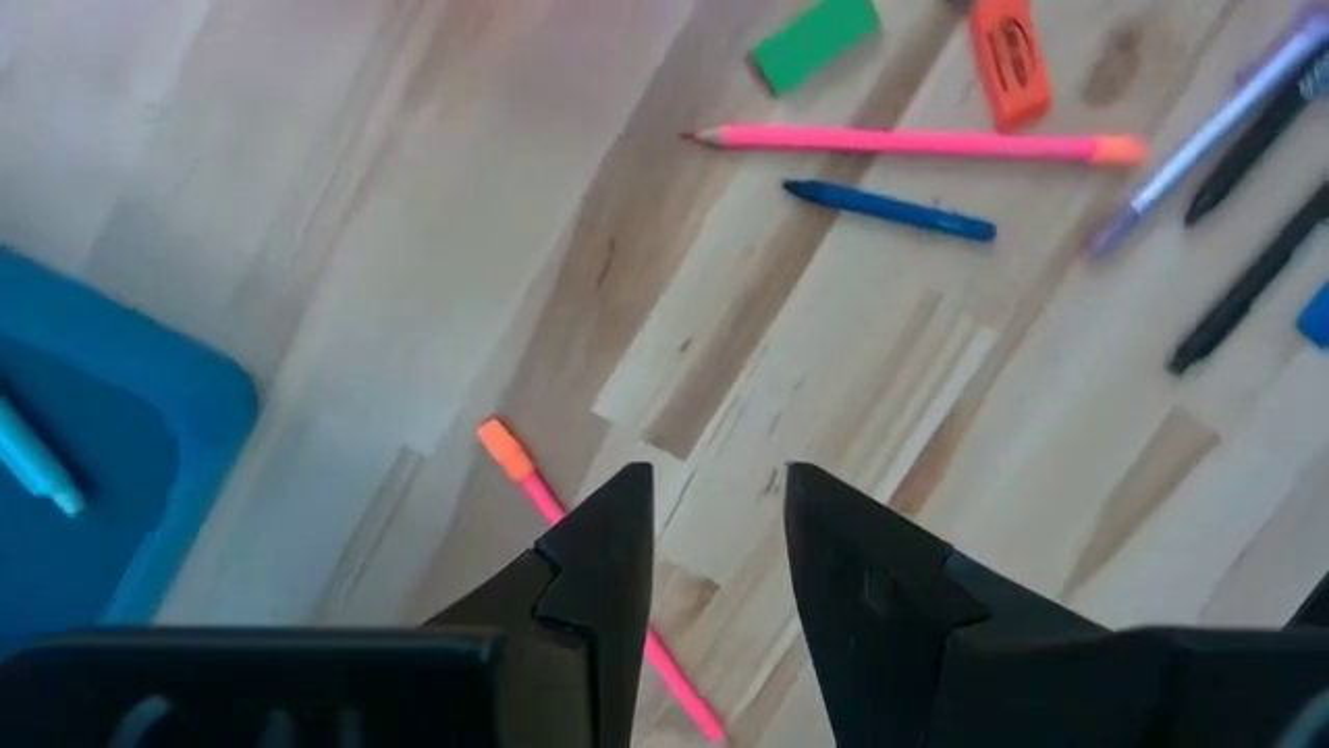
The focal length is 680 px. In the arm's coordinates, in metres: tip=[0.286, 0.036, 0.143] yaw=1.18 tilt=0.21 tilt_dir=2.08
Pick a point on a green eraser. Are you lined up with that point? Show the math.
Green eraser: pixel (800, 34)
Spot straight below the gripper: (645, 355)
Gap right in the image ≈ 0.058 m
Gap up in the image ≈ 0.117 m
Image right, in the arm's axes = (cos(yaw), sin(yaw)) = (cos(1.18), sin(1.18)) = (0.381, 0.925)
Image up, in the arm's axes = (-sin(yaw), cos(yaw)) = (-0.925, 0.381)
Move = gap right · image right + gap up · image up = 0.058 · (0.381, 0.925) + 0.117 · (-0.925, 0.381) = (-0.086, 0.098) m
New position = tip + move = (0.286, 0.036) + (-0.086, 0.098) = (0.200, 0.134) m
Distance to move = √((-0.086)² + 0.098²) = 0.130 m
Lined up (within 0.02 m)? 0.130 ≥ 0.02, so no
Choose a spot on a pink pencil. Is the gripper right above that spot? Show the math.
Pink pencil: pixel (1095, 148)
Spot straight below the gripper: (645, 355)
Gap right in the image ≈ 0.178 m
Gap up in the image ≈ 0.079 m
Image right, in the arm's axes = (cos(yaw), sin(yaw)) = (cos(1.18), sin(1.18)) = (0.381, 0.925)
Image up, in the arm's axes = (-sin(yaw), cos(yaw)) = (-0.925, 0.381)
Move = gap right · image right + gap up · image up = 0.178 · (0.381, 0.925) + 0.079 · (-0.925, 0.381) = (-0.005, 0.195) m
New position = tip + move = (0.286, 0.036) + (-0.005, 0.195) = (0.281, 0.231) m
Distance to move = √((-0.005)² + 0.195²) = 0.195 m
Lined up (within 0.02 m)? 0.195 ≥ 0.02, so no
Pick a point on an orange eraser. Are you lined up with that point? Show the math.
Orange eraser: pixel (1012, 71)
Spot straight below the gripper: (645, 355)
Gap right in the image ≈ 0.141 m
Gap up in the image ≈ 0.107 m
Image right, in the arm's axes = (cos(yaw), sin(yaw)) = (cos(1.18), sin(1.18)) = (0.381, 0.925)
Image up, in the arm's axes = (-sin(yaw), cos(yaw)) = (-0.925, 0.381)
Move = gap right · image right + gap up · image up = 0.141 · (0.381, 0.925) + 0.107 · (-0.925, 0.381) = (-0.045, 0.171) m
New position = tip + move = (0.286, 0.036) + (-0.045, 0.171) = (0.241, 0.207) m
Distance to move = √((-0.045)² + 0.171²) = 0.177 m
Lined up (within 0.02 m)? 0.177 ≥ 0.02, so no
